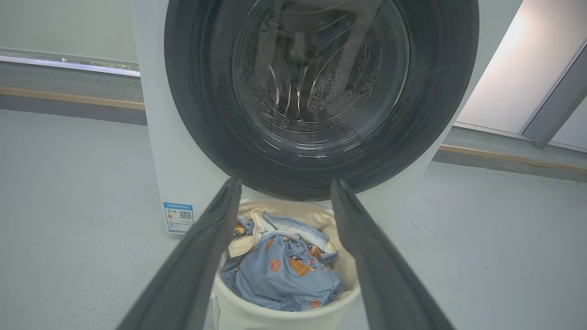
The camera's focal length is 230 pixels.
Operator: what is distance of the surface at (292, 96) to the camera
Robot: About 451 mm.
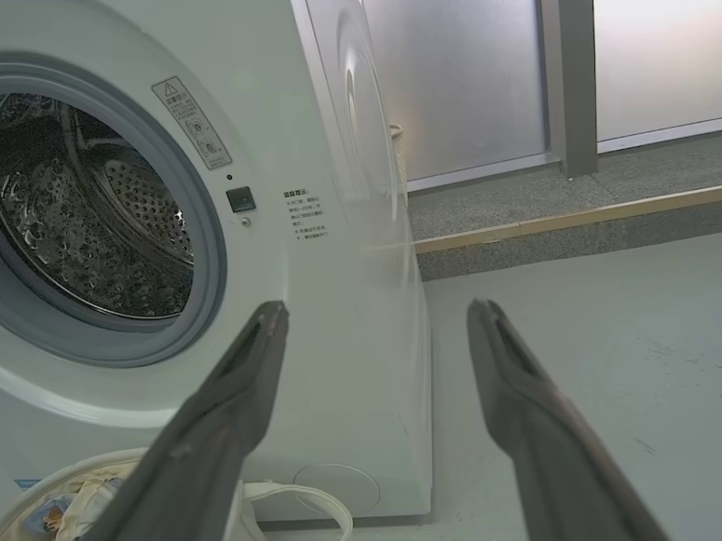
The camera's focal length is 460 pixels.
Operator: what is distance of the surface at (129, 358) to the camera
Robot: About 536 mm.
